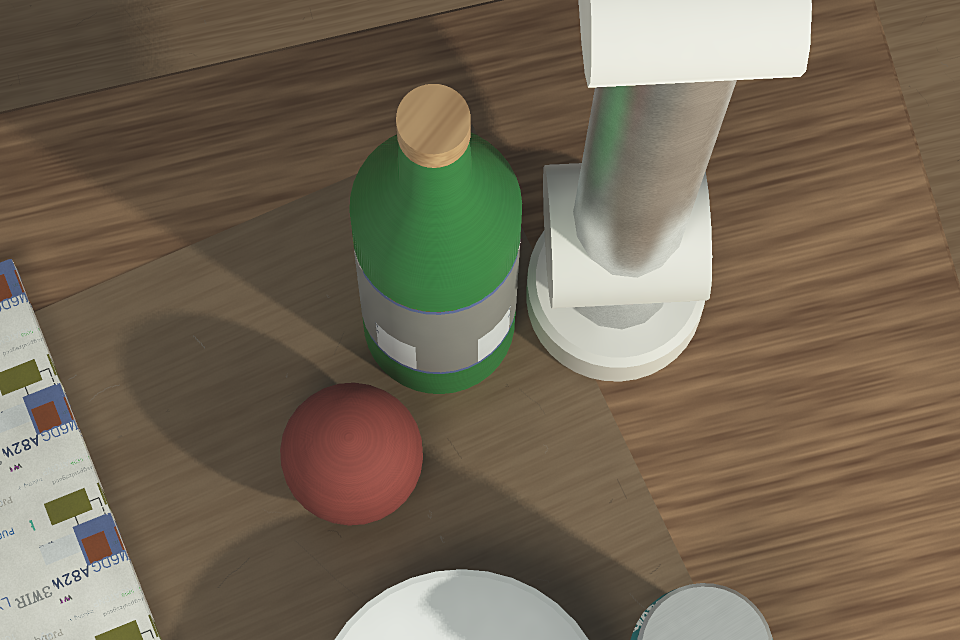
Give me the range from the camera to the bottle @ (436, 247).
A) 1.25m
B) 2.23m

A

the ball @ (351, 454) further than 0.7m from cam
A) Yes
B) No

A

Camera-to-surface at (609, 564) range?
A) 1.43m
B) 3.70m
C) 2.30m
D) 0.89m

A

depth from camera for the surface at (222, 70)
A) 0.78m
B) 0.41m
C) 1.50m

C

Estimate how far the ball @ (351, 454) lies from the bottle @ (436, 247) in the physical scene.
A) 0.16m
B) 0.32m

A

what depth is the surface at (671, 551) at
A) 2.62m
B) 4.80m
C) 1.43m
D) 0.78m

C

